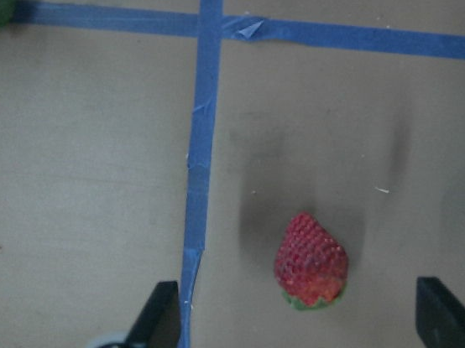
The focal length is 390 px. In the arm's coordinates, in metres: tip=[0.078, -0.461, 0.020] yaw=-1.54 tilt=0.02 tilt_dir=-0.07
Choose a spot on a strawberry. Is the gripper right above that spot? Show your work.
Strawberry: pixel (311, 262)
Going straight down, the gripper lands at: (295, 288)
Gap right in the image ≈ 0.006 m
Gap up in the image ≈ 0.013 m
Image right, in the arm's axes = (cos(yaw), sin(yaw)) = (cos(-1.54), sin(-1.54)) = (0.031, -1.000)
Image up, in the arm's axes = (-sin(yaw), cos(yaw)) = (1.000, 0.031)
Move = gap right × image right + gap up × image up = 0.006 × (0.031, -1.000) + 0.013 × (1.000, 0.031) = (0.013, -0.006) m
Target = tip + move = (0.078, -0.461) + (0.013, -0.006) = (0.091, -0.467) m
Length of the move = √(0.013² + (-0.006)²) = 0.014 m
Lined up (within 0.02 m)? 0.014 < 0.02, so yes
